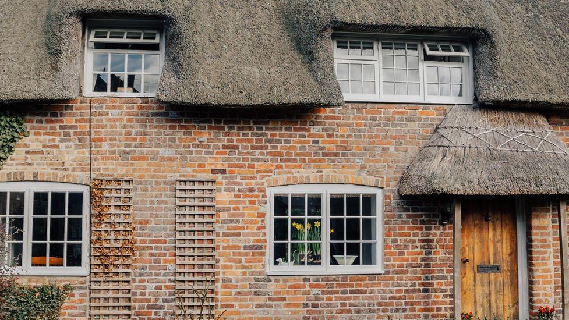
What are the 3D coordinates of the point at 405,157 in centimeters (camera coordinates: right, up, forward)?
(184, 4, 995)

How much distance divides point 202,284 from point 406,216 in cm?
312

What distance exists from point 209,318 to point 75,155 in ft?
9.93

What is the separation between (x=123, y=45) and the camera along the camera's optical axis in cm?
1003

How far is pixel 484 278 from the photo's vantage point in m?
10.1

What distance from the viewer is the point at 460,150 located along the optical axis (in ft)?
31.0

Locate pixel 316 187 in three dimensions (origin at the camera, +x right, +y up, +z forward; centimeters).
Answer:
(49, -40, 987)

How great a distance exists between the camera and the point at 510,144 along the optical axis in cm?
947

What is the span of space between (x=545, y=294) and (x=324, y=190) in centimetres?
376

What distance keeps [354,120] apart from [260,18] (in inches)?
83.2

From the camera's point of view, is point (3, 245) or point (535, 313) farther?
point (535, 313)

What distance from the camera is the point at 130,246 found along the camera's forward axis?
9.63 metres

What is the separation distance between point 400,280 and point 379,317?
624 mm

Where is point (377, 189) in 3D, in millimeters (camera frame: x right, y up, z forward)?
(1407, -448, 9902)

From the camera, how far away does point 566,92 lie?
977 cm

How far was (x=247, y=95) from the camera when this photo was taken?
927 cm

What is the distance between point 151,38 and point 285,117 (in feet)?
7.68

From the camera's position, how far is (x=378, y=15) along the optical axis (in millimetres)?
9647

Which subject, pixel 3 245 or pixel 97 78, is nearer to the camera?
pixel 3 245

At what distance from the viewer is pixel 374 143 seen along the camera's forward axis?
32.6 ft
